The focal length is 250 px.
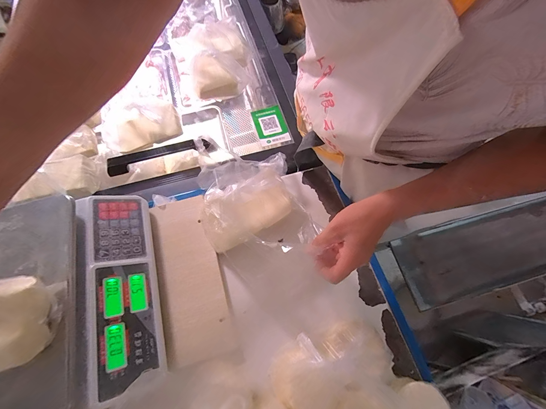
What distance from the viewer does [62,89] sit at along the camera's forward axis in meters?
0.243

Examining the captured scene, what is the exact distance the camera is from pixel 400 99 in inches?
8.97

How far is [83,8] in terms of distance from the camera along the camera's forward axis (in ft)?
0.734

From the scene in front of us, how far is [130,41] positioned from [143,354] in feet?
1.360

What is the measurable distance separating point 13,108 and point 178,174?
1.320 feet

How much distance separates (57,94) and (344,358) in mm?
454

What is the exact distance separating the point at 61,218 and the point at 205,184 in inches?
10.63

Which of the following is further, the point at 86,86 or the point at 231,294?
the point at 231,294

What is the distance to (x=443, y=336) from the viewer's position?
1.180 meters

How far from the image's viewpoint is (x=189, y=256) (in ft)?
1.579

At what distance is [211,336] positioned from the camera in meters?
0.430

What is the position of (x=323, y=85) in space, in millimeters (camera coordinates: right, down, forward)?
(68, -163, 345)

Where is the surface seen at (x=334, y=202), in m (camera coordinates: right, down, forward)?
(0.134, -0.004, 0.551)

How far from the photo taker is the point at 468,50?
0.622ft

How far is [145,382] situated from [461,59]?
52.6 centimetres

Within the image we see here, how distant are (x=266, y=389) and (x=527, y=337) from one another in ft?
3.515

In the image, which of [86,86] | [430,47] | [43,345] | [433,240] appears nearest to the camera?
[430,47]

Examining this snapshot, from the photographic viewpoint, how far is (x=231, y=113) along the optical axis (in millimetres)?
1110

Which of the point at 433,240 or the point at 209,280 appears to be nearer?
the point at 209,280

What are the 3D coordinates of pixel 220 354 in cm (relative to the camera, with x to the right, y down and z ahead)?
(-8.7, 25.0, 41.9)

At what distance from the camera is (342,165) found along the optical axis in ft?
1.551

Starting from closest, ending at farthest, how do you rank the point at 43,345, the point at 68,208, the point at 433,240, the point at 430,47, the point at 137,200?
the point at 430,47 < the point at 43,345 < the point at 68,208 < the point at 137,200 < the point at 433,240

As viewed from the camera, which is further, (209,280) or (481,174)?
(209,280)
